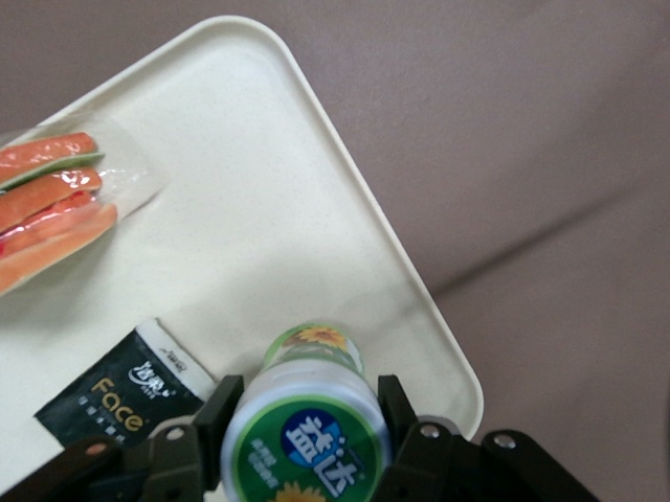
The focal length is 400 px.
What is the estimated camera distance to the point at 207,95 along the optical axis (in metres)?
0.212

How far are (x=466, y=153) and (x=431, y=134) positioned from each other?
2.2 centimetres

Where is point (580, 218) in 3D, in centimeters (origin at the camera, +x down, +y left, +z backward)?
(-1.9, -13.5, -22.4)

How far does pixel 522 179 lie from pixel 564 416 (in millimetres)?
143

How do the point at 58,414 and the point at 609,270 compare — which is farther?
the point at 609,270

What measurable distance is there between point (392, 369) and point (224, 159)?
0.490ft

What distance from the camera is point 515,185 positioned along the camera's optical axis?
0.726ft

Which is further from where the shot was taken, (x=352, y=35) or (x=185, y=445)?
(x=352, y=35)

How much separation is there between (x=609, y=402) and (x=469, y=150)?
17.1cm

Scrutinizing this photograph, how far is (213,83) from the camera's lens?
0.692ft

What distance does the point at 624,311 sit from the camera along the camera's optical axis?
0.756 ft

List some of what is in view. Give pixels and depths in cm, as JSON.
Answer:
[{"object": "green gum", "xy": [310, 424], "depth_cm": 12.2}, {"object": "tray", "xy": [263, 188], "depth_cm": 21.8}]

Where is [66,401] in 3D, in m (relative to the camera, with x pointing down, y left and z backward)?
(0.075, 0.137, -0.201)

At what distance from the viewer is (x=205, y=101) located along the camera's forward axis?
8.35 inches

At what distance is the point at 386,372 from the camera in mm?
231

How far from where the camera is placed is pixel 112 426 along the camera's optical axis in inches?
7.93

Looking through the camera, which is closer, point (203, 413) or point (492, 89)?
point (203, 413)

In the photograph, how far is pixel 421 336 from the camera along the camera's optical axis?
0.228 metres
